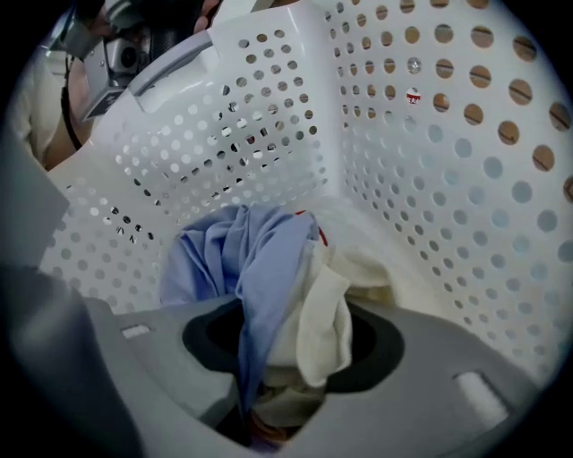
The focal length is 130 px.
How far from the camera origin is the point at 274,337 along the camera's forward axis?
0.07 meters

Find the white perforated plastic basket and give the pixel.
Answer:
(430, 162)

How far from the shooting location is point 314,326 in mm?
73

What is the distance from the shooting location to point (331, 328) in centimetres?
7.2

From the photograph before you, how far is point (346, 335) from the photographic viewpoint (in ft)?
0.21

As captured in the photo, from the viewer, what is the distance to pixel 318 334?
70mm

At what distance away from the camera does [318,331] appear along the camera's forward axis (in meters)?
0.07

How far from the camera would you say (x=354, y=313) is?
68 millimetres
